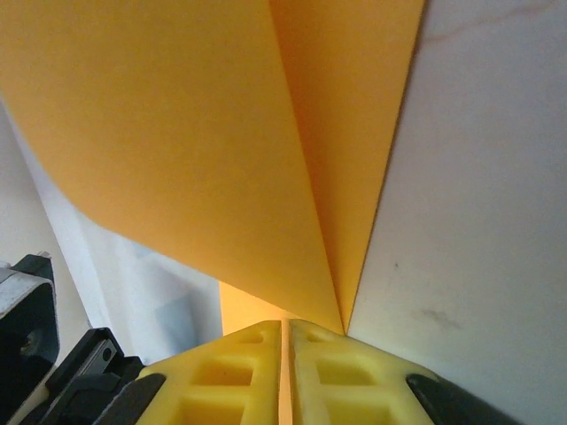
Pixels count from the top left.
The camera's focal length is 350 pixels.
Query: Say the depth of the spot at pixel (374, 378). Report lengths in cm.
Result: It's roughly 6.6 centimeters from the lens.
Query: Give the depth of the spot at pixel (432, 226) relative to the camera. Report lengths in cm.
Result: 5.4 centimeters, roughly.
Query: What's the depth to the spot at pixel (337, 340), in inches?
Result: The camera is 3.1 inches from the spot at pixel (337, 340).
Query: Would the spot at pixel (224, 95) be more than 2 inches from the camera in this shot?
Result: Yes
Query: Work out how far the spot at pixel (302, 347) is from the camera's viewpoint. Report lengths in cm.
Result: 7.4 centimeters.
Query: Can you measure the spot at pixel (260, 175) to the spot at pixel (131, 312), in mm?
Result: Roughly 264 millimeters.
